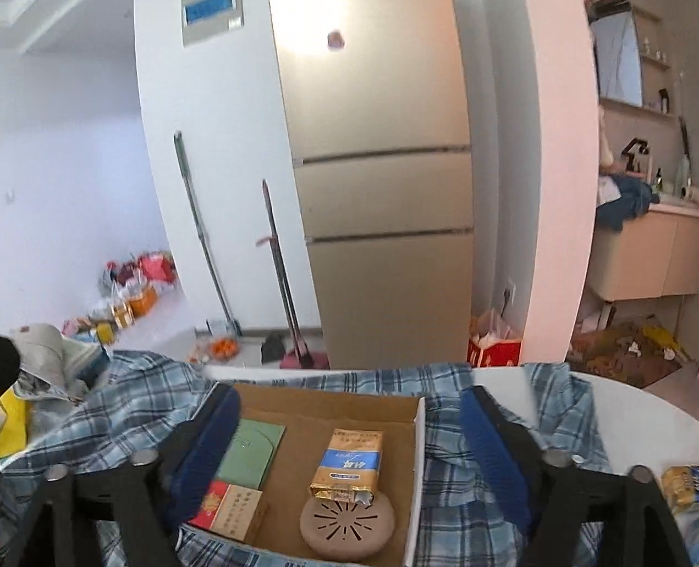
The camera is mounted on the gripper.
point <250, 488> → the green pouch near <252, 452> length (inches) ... 1.8
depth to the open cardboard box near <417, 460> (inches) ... 10.7
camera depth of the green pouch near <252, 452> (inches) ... 12.5
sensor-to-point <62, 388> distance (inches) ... 13.8
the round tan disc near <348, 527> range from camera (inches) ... 9.0
